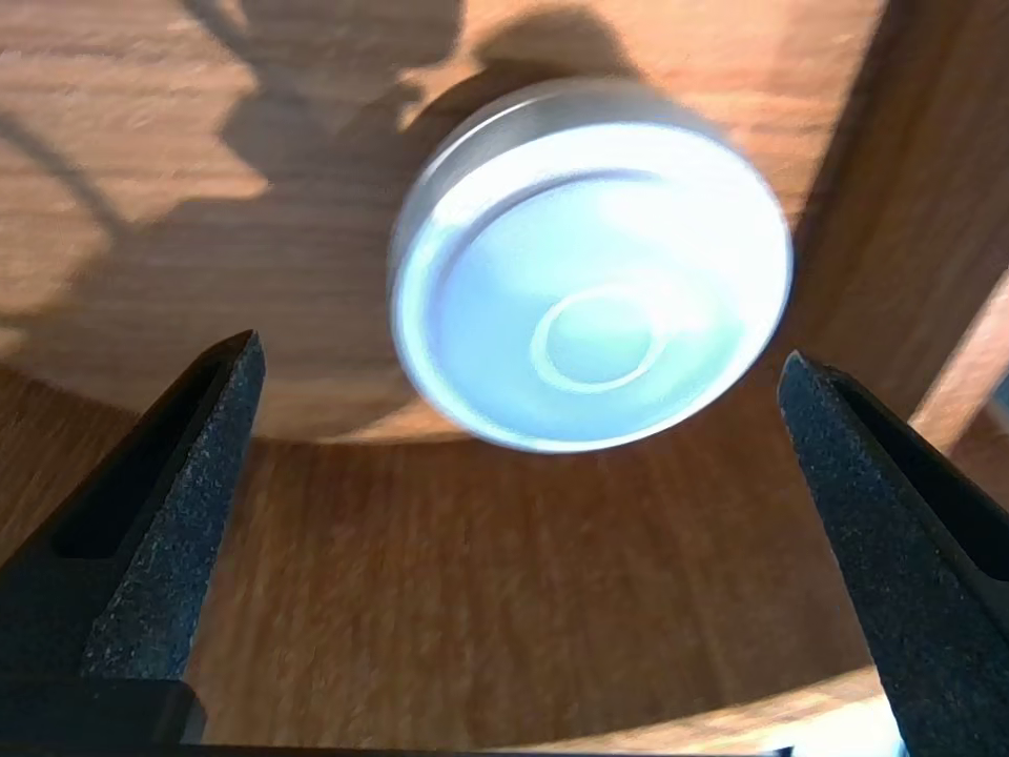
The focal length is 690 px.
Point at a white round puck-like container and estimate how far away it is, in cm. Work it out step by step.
Location: (593, 245)
Endpoints: (443, 412), (715, 132)
Size in the image = sqrt((715 - 443)^2 + (412 - 132)^2) = 390 px
Real size ≈ 7.4 cm
Distance from the camera = focal length * real size / size in the image = 690 * 7.4 / 390 = 13.1 cm
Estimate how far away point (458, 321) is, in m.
0.130
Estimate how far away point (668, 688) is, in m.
0.156
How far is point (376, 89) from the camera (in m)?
0.158
